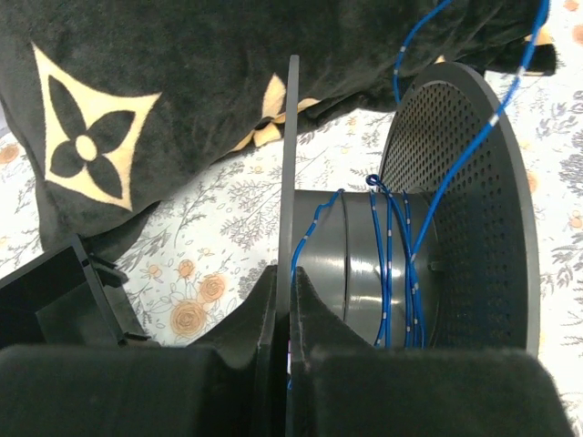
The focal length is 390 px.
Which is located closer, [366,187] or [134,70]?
[134,70]

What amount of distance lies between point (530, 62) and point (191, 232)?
0.468m

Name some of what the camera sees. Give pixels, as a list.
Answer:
- blue cables (389,264)

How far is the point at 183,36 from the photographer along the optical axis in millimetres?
338

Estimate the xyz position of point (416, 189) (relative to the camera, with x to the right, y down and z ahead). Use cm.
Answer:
(5.7, -1.3, 17.7)

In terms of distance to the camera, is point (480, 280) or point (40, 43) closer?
point (480, 280)

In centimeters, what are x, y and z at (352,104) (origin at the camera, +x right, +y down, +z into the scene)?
(7.5, -14.2, 48.8)

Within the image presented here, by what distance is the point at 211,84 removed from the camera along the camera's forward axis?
0.363 m

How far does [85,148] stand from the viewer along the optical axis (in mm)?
361

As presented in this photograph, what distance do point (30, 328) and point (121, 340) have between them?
0.150 metres

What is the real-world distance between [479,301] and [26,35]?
1.270 ft

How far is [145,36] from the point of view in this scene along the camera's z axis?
33.1 centimetres

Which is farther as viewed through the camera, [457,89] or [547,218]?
[547,218]

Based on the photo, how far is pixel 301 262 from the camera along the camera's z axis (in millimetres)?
151

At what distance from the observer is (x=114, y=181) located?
15.32 inches

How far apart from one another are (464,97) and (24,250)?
1.688 ft

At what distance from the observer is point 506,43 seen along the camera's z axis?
18.53 inches

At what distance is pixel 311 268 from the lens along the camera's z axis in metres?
0.151
